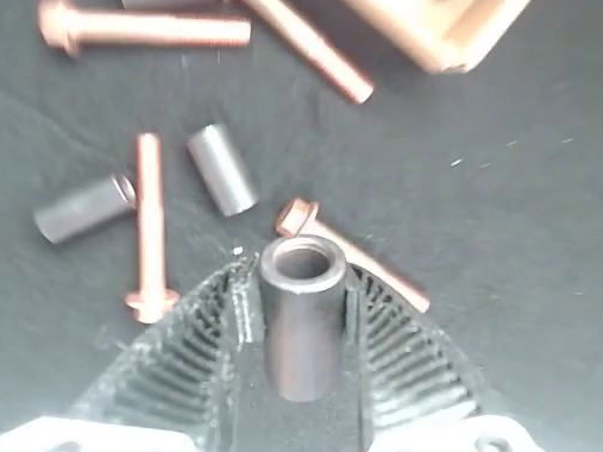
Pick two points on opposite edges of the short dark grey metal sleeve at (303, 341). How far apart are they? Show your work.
Real size ~ 4.2 cm
Edge pixels: (303, 236), (303, 401)
Size in the image = 401 - 236 = 165 px
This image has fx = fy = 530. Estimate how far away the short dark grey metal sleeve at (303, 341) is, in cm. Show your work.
Distance from the camera = focal length * real size / size in the image = 530 * 4.2 / 165 = 13.5 cm
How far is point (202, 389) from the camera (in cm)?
9.2
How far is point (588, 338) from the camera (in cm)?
25.4
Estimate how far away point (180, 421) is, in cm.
8.5
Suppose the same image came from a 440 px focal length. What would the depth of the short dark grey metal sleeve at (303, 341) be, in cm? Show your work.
Distance from the camera = focal length * real size / size in the image = 440 * 4.2 / 165 = 11.2 cm
